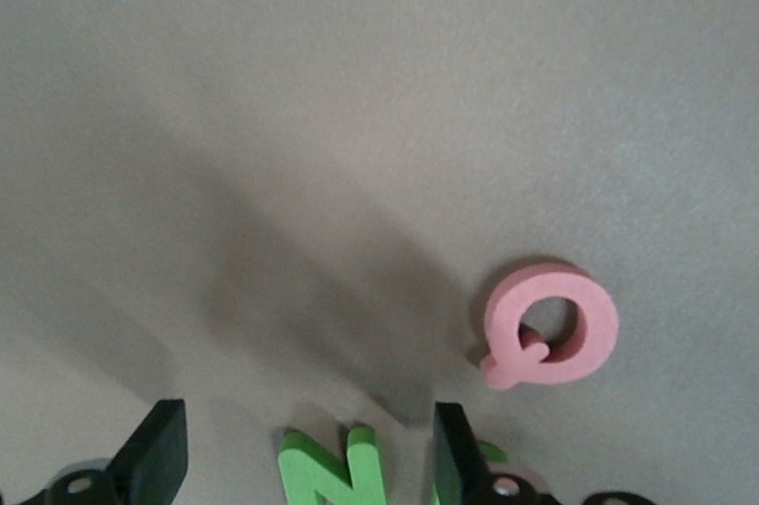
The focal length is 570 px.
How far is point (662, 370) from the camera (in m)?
0.153
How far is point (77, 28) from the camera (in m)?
0.138
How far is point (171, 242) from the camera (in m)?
0.153
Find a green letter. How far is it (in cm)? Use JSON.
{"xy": [315, 476], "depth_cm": 16.4}
